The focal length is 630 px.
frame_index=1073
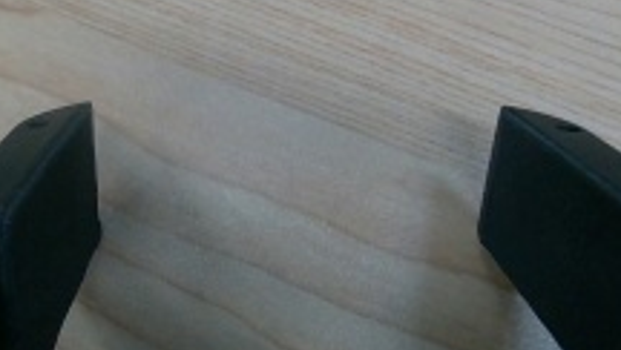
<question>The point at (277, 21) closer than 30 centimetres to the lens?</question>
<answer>Yes</answer>
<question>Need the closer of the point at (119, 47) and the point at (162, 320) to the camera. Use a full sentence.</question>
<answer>Of the two, the point at (119, 47) and the point at (162, 320), the one nearest the camera is the point at (162, 320).</answer>
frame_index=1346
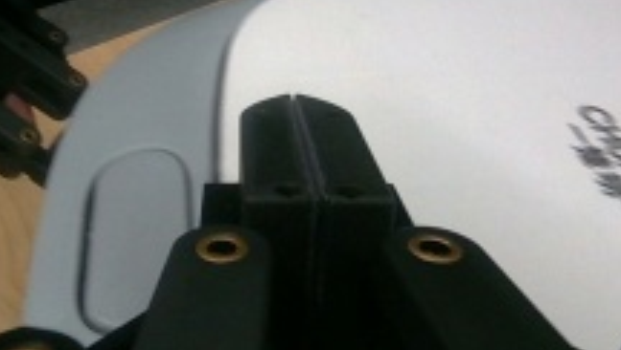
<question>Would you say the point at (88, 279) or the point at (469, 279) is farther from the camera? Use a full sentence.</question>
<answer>Of the point at (88, 279) and the point at (469, 279), the camera is farther from the point at (88, 279).</answer>
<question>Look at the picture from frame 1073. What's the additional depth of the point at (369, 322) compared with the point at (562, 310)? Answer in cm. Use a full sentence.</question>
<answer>From the camera, the point at (369, 322) is more distant than the point at (562, 310) by 2.8 centimetres.</answer>
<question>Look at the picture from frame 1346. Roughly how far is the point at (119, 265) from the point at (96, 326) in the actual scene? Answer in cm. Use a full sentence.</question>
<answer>Going straight from the point at (119, 265) to the point at (96, 326) covers 1.1 centimetres.</answer>
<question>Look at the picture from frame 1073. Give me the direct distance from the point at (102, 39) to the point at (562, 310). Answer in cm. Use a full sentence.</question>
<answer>The point at (102, 39) and the point at (562, 310) sit about 10.1 centimetres from each other.</answer>
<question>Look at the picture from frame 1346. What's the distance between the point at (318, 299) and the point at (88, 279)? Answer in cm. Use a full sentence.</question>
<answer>Between the point at (318, 299) and the point at (88, 279), the distance is 3.7 centimetres.</answer>
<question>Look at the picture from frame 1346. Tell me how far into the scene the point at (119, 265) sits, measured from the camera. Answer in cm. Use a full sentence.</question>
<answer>Looking through the camera, the point at (119, 265) is about 9.5 centimetres away.</answer>
